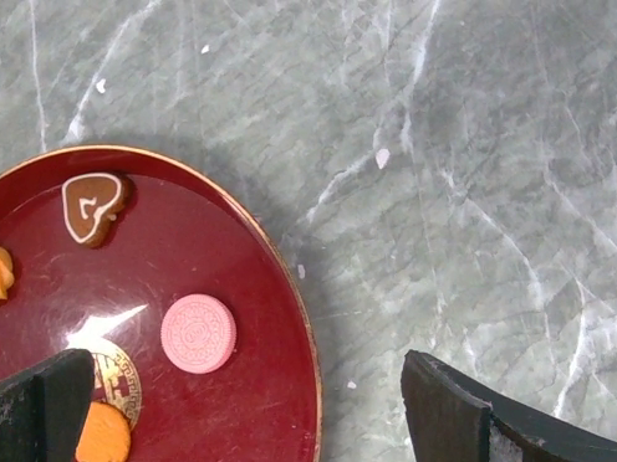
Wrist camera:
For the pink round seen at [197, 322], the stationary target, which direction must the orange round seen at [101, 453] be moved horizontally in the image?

right

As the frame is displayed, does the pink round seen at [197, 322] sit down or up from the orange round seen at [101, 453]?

up

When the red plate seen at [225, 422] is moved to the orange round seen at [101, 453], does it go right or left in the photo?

left

